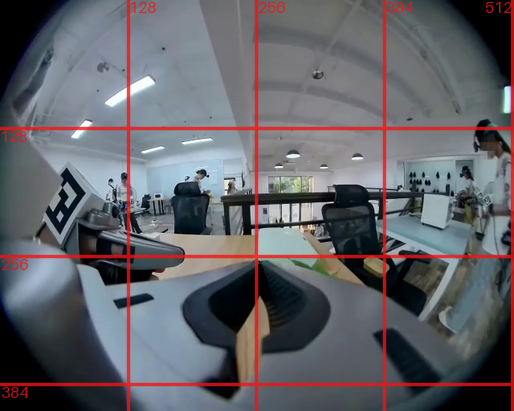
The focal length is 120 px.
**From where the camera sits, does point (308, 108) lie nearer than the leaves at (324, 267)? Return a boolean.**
False

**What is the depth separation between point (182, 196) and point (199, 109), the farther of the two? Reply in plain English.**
Something like 1.74 m.

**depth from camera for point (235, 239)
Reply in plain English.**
Point (235, 239) sits about 0.72 m away.

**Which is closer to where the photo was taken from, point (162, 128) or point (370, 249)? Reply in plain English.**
Should be point (370, 249).

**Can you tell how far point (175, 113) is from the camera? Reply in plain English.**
I'd estimate 3.02 m.

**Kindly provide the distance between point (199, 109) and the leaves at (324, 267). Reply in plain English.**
Somewhere around 4.85 m.

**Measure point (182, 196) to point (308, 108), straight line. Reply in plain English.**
Somewhere around 4.24 m.

